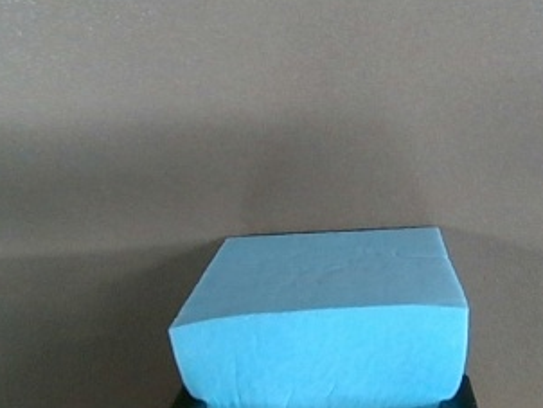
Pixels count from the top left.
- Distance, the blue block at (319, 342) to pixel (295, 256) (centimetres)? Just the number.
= 3.7
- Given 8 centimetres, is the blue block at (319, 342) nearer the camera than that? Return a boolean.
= false
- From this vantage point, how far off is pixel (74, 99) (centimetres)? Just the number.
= 19.9
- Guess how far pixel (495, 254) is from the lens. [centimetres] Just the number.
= 19.4
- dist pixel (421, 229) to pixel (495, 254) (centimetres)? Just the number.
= 2.4
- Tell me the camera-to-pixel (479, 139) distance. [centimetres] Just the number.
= 18.6
